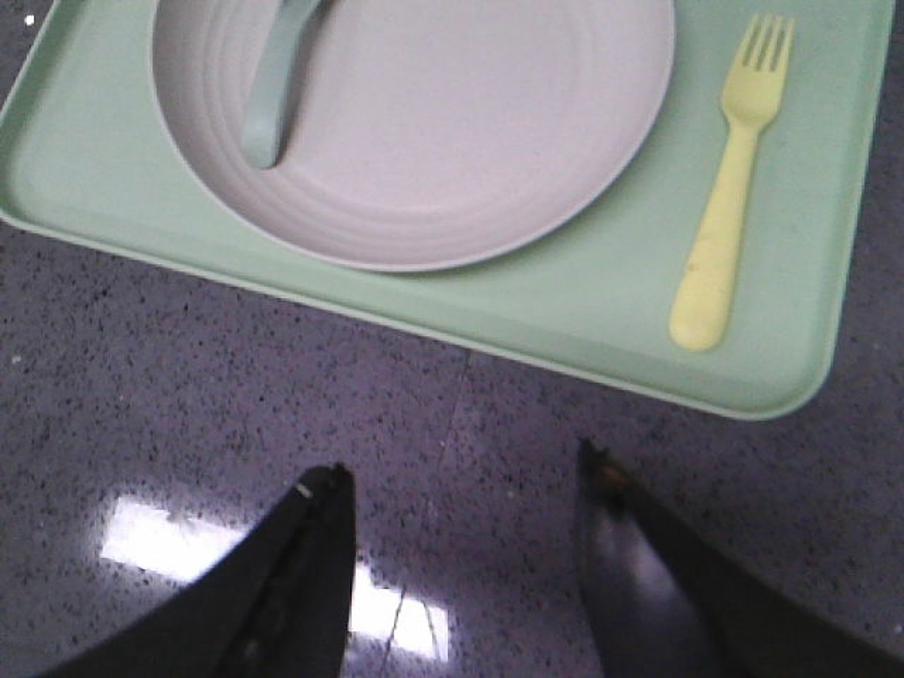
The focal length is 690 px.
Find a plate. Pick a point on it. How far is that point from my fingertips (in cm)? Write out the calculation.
Where the fingertips would meet: pixel (465, 513), depth ~ 11.7 cm
Plate: pixel (459, 126), depth ~ 32.0 cm
Ahead = object depth - fingertip depth = 32.0 - 11.7 = 20.3 cm
Right of the fingertips ~ 0.3 cm
Down from the fingertips ~ -12.2 cm
Straight-line distance = sqrt(ahead**2 + right**2 + down**2) = sqrt(20.3**2 + 0.3**2 + (-12.2)**2) = 23.7 cm
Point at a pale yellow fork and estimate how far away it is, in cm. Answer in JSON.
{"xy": [754, 84], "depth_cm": 31.6}
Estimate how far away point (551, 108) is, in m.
0.321
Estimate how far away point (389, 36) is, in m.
0.333
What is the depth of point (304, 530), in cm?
9.0
